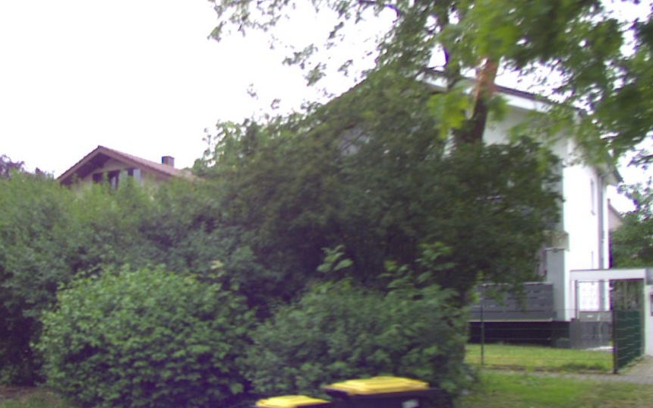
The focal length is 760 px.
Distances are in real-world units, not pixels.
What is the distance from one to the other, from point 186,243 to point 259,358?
7.46ft

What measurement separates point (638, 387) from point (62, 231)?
32.4 ft

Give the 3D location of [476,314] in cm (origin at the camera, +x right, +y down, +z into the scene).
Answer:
(147, 109, 810)

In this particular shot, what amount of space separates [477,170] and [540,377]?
6477mm

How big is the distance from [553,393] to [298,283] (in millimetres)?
5124

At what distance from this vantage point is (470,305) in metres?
8.07

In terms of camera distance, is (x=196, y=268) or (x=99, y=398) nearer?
(x=99, y=398)

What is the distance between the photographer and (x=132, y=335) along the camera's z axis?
8.43m

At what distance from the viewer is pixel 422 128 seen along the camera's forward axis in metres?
10.6

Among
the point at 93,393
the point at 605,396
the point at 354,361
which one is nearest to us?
the point at 354,361

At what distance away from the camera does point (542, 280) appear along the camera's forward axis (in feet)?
33.2

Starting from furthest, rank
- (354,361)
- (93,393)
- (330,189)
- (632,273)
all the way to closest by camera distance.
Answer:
1. (632,273)
2. (330,189)
3. (93,393)
4. (354,361)

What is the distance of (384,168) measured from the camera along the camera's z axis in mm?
9578

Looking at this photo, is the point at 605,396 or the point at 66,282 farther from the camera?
the point at 605,396

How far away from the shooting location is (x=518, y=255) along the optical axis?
1079 cm

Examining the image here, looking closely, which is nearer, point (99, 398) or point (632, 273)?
point (99, 398)

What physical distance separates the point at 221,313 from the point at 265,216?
1895mm

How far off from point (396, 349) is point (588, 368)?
1046cm

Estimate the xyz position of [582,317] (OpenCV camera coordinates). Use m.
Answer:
(8.02, 3.64, 26.48)

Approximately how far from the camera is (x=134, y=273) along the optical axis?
8.71 meters

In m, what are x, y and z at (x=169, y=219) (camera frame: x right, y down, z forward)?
(-2.14, 0.19, 10.29)

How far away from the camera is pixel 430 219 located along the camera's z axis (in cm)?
969

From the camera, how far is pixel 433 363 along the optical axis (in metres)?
7.81
